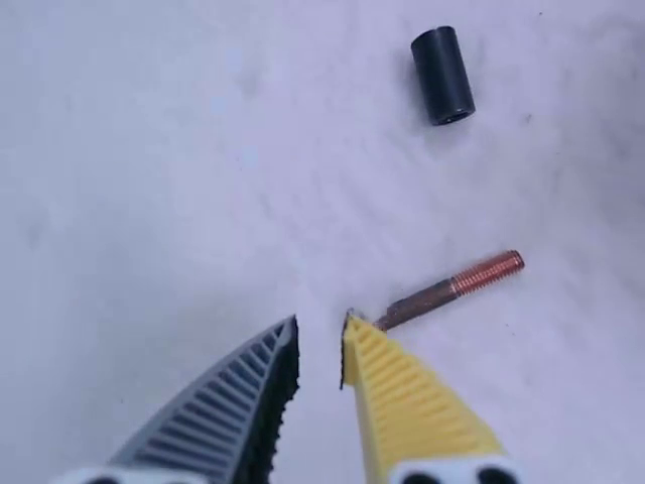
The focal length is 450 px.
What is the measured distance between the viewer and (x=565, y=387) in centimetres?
19.3

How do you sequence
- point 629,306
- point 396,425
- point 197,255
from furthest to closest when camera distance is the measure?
point 197,255 > point 629,306 > point 396,425

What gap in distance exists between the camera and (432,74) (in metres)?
0.182

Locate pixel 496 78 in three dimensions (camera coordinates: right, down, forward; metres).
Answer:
(0.072, -0.069, 0.192)

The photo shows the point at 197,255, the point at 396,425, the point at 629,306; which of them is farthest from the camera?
the point at 197,255

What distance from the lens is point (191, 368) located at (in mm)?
235

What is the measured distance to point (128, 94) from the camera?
238 mm

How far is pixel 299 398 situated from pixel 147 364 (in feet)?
0.279

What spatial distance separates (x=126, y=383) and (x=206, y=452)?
19.0cm

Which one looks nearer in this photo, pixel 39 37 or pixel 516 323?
pixel 516 323

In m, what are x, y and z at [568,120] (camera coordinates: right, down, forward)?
(0.100, -0.050, 0.186)

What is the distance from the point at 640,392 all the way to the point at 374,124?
0.158 m

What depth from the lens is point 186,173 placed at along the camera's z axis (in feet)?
0.758

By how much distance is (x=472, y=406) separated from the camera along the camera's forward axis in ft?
0.664

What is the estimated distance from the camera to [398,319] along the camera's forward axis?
0.660ft

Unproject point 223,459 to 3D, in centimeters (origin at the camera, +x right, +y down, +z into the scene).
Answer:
(-1.8, 3.8, 8.0)

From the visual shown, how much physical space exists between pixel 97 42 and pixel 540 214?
23.5cm

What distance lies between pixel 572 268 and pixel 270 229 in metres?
0.134

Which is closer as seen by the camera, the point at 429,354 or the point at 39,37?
the point at 429,354

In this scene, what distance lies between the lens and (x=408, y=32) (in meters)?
0.200

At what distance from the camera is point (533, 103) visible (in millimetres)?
189

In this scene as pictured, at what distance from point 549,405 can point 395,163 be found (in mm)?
123

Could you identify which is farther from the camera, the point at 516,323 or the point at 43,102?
the point at 43,102
